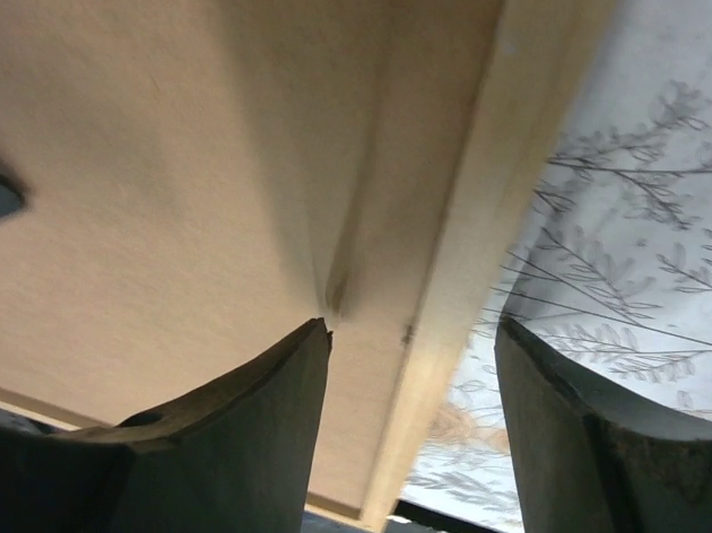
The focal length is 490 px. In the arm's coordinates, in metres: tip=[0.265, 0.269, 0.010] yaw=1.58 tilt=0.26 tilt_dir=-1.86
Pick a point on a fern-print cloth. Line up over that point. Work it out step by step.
Fern-print cloth: at (696, 261)
Where the gripper would land: (411, 327)
Offset right in the picture ≈ 0.069 m
Offset up in the picture ≈ 0.038 m
Picture right, in the arm's axes = (cos(yaw), sin(yaw)) = (cos(1.58), sin(1.58)) = (-0.009, 1.000)
Picture up, in the arm's axes = (-sin(yaw), cos(yaw)) = (-1.000, -0.009)
Move = offset right × picture right + offset up × picture up = 0.069 × (-0.009, 1.000) + 0.038 × (-1.000, -0.009) = (-0.039, 0.069) m
Target = tip + move = (0.265, 0.269) + (-0.039, 0.069) = (0.226, 0.338) m
Length of the move = √((-0.039)² + 0.069²) = 0.079 m
Already lined up (within 0.02 m)? 0.079 ≥ 0.02, so no
